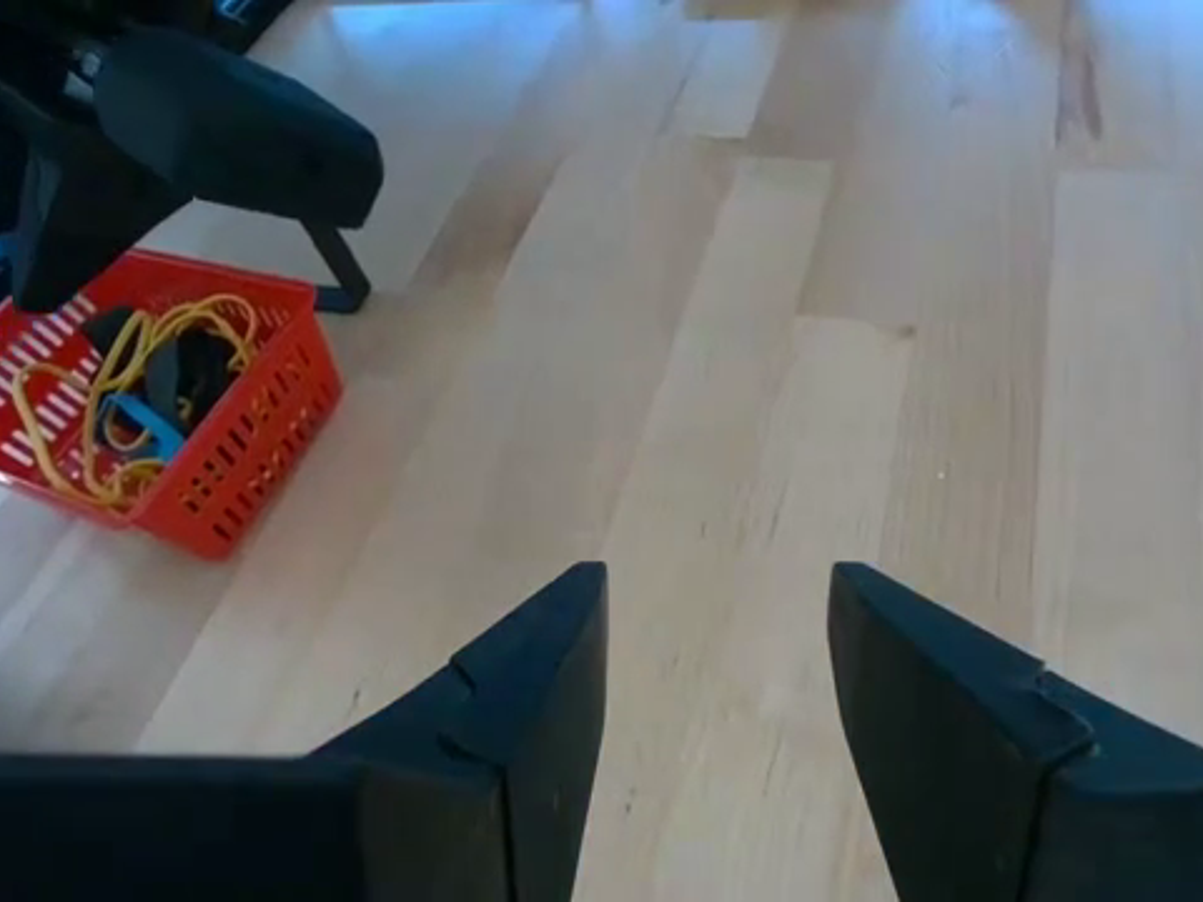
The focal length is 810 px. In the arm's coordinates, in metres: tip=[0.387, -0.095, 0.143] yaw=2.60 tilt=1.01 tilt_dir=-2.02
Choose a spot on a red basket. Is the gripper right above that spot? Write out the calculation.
Red basket: at (201, 502)
Going straight down, the gripper lands at: (763, 844)
Gap right in the picture ≈ -0.190 m
Gap up in the picture ≈ 0.114 m
Picture right, in the arm's axes = (cos(yaw), sin(yaw)) = (cos(2.60), sin(2.60)) = (-0.857, 0.516)
Picture up, in the arm's axes = (-sin(yaw), cos(yaw)) = (-0.516, -0.857)
Move = gap right × picture right + gap up × picture up = -0.190 × (-0.857, 0.516) + 0.114 × (-0.516, -0.857) = (0.104, -0.196) m
Goal = tip + move = (0.387, -0.095) + (0.104, -0.196) = (0.491, -0.291) m
Distance to move = √(0.104² + (-0.196)²) = 0.222 m
Lined up (within 0.02 m)? 0.222 ≥ 0.02, so no
